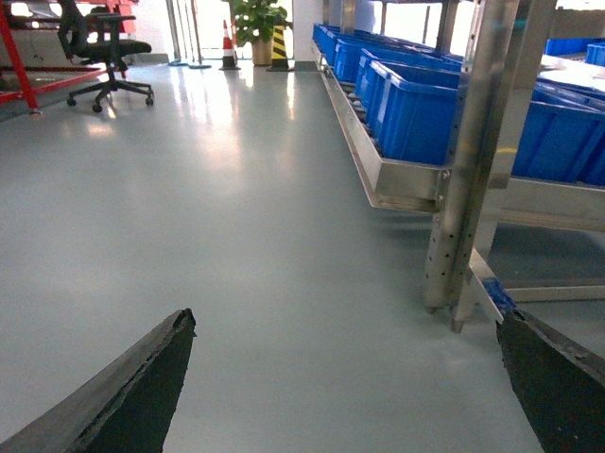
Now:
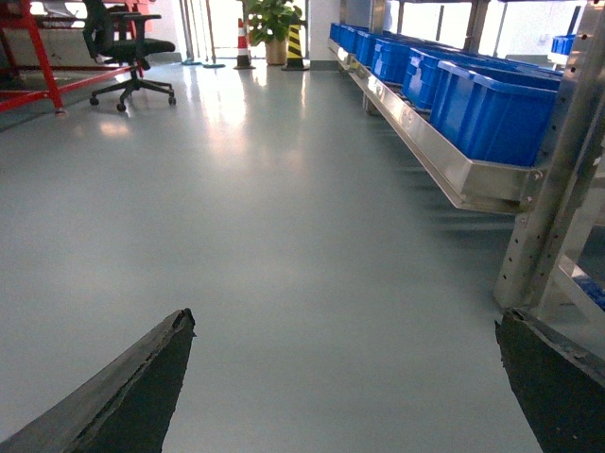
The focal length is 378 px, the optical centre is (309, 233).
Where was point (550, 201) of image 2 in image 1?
[459, 200]
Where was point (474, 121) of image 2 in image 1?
[390, 120]
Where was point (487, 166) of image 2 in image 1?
[399, 165]
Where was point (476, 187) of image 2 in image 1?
[392, 186]
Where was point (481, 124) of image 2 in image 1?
[395, 123]
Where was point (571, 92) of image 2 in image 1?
[466, 91]
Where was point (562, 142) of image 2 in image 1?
[463, 140]
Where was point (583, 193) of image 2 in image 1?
[484, 192]
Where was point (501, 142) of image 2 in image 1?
[415, 141]
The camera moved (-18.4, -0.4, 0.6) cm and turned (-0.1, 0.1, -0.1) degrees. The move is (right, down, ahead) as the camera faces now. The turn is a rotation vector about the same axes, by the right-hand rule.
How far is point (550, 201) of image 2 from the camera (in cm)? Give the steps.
Match in image 1: (459, 200)
Lens distortion: small
Without the rotation = (459, 200) rotated by (0.1, -0.1, 0.1) degrees = (458, 200)
Parallax in x = 458 − 550 = -92 px
Pixels from centre = 458 − 309 = 149 px
Depth = (focal length × move right − pixels from centre × move ahead) ÷ parallax = (378 × (-18.4) − 149 × 0.6) ÷ (-92) = (-6955.2 − 89.4) ÷ (-92) = -7044.6 ÷ (-92) = 76.6 cm
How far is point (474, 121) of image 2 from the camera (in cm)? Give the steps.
Match in image 1: (390, 120)
Lens distortion: small
Without the rotation = (390, 120) rotated by (0.1, -0.1, 0.1) degrees = (390, 119)
Parallax in x = 390 − 474 = -84 px
Pixels from centre = 390 − 309 = 81 px
Depth = (focal length × move right − pixels from centre × move ahead) ÷ parallax = (378 × (-18.4) − 81 × 0.6) ÷ (-84) = (-6955.2 − 48.6) ÷ (-84) = -7003.8 ÷ (-84) = 83.4 cm
